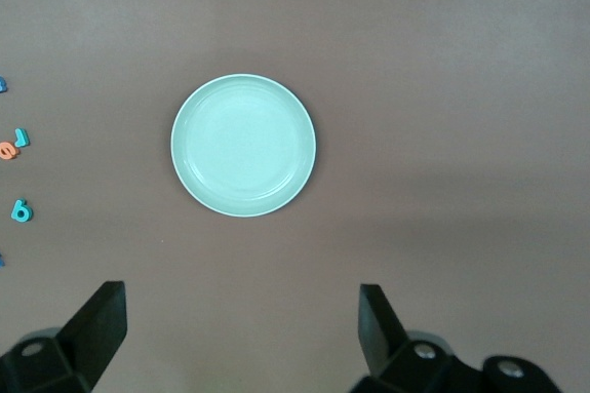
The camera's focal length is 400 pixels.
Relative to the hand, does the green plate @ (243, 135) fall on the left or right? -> left
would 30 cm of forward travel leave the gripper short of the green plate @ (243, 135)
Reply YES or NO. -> YES.
